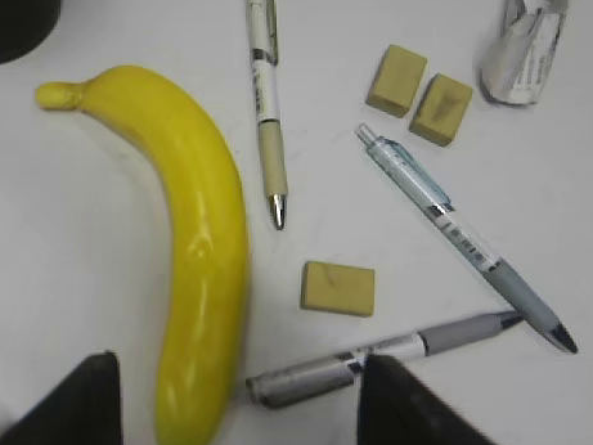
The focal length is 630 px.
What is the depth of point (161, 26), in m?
0.332
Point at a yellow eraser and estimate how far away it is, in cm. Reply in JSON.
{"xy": [395, 86], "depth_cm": 32.5}
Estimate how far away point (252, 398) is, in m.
0.282
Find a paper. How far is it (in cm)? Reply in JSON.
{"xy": [515, 67], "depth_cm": 34.8}
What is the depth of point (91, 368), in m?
0.109
